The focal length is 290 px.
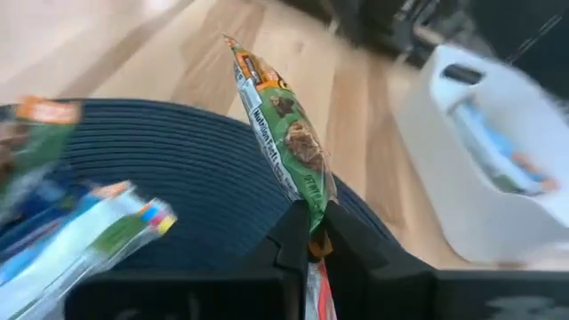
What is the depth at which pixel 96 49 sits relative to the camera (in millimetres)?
234

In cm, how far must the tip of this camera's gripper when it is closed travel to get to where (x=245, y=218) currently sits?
8.6

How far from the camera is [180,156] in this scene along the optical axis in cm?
19.3

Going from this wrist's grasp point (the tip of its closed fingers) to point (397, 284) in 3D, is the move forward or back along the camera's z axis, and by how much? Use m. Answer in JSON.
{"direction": "back", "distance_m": 0.063}

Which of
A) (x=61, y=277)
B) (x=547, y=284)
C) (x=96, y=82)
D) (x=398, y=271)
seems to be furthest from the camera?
(x=96, y=82)

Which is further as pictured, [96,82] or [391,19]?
[391,19]

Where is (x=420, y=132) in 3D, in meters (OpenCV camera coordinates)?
(0.131, -0.028, 0.279)

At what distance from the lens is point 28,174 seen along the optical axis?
12.3 cm

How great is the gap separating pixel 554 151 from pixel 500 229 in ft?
0.481

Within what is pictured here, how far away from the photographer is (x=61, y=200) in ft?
0.424

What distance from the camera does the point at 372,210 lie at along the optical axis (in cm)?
23.4

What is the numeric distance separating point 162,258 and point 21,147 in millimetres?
80

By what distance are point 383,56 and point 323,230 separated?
1.271 feet

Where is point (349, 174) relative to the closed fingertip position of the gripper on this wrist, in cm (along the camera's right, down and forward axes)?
(4.5, -0.8, 14.0)

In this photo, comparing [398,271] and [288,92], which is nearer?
[398,271]

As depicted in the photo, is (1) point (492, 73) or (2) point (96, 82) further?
(1) point (492, 73)

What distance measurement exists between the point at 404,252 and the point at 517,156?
320mm

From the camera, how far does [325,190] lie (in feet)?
0.349

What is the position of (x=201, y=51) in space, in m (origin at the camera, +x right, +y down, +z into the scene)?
(-0.082, -0.108, 0.282)

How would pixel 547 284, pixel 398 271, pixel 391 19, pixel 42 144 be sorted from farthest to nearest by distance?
pixel 391 19, pixel 42 144, pixel 398 271, pixel 547 284

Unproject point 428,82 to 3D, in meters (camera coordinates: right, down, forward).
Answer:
(0.138, -0.077, 0.278)

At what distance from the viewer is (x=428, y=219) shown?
248mm

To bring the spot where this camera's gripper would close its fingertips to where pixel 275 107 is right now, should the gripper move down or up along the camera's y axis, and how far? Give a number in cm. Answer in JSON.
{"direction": "up", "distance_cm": 4.1}

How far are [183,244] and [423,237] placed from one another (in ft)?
0.605

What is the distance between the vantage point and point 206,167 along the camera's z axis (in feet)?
0.643

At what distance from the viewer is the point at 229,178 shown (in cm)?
19.8
